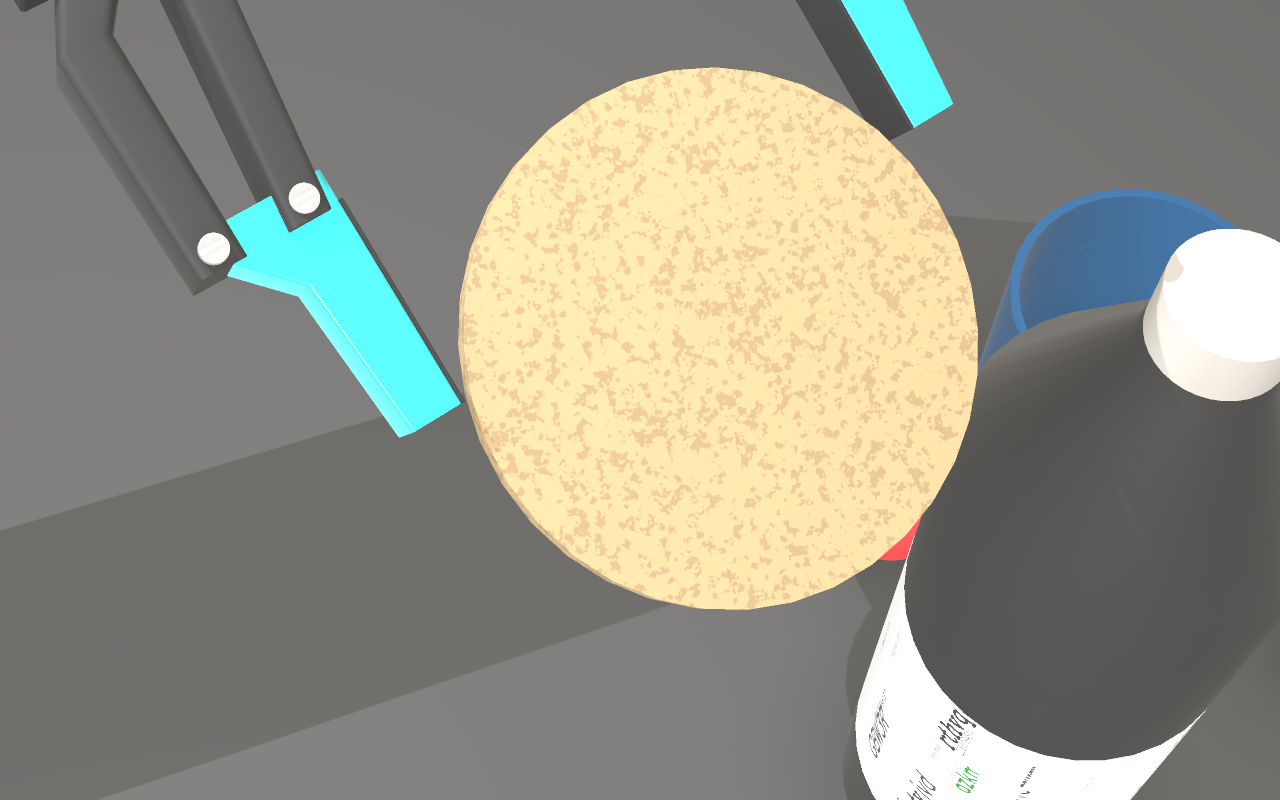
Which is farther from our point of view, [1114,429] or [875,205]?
[1114,429]

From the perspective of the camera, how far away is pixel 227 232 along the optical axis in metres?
0.273

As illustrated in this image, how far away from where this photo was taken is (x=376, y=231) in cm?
73.9

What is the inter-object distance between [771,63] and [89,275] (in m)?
0.285

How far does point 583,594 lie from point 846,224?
37.7cm

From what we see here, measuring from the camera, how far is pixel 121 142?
0.269m

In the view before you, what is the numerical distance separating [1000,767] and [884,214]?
0.235 meters

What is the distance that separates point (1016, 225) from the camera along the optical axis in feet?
2.440

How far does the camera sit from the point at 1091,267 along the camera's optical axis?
2.207 feet

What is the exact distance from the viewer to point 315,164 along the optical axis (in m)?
0.753

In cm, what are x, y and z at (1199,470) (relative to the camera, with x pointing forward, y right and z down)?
(38.6, 11.4, 1.4)

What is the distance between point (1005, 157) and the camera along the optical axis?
759 millimetres

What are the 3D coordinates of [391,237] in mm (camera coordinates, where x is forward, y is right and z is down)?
(738, -97, -63)

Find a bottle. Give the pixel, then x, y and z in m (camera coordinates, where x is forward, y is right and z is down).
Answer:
(1089, 548), at (0.404, 0.096, 0.032)

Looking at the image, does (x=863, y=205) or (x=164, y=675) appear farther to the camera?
(x=164, y=675)

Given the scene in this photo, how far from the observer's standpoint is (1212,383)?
367mm

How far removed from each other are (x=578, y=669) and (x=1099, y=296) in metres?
0.232

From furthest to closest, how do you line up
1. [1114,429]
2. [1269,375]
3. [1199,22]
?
[1199,22] > [1114,429] > [1269,375]
